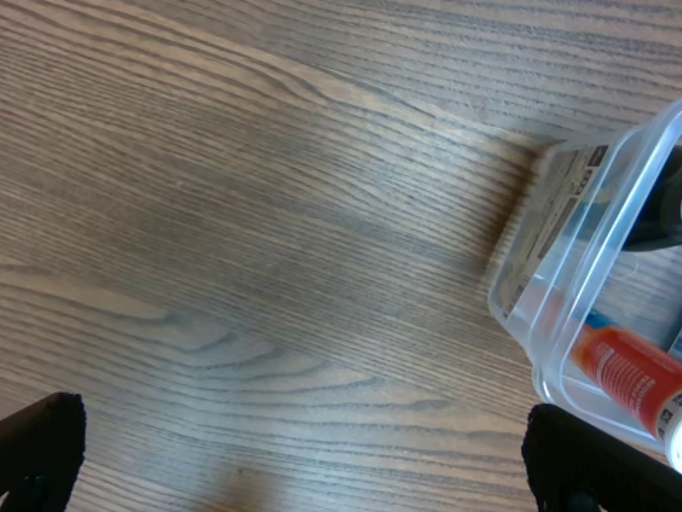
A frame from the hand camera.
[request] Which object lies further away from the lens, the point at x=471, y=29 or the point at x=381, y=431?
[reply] Between the point at x=381, y=431 and the point at x=471, y=29, the one that lies farther from the camera is the point at x=381, y=431.
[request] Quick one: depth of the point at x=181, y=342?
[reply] Measured from the camera, the point at x=181, y=342 is 280 millimeters away.
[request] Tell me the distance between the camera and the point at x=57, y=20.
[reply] The camera sees the point at x=57, y=20 at a depth of 241 millimeters.
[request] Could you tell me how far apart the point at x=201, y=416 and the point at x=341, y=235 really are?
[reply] The distance from the point at x=201, y=416 to the point at x=341, y=235 is 148 millimeters.
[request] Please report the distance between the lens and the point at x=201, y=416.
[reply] As far as I can tell, the point at x=201, y=416 is 291 millimeters from the camera.
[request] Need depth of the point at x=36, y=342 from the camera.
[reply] The range from the camera to the point at x=36, y=342 is 275 millimeters.
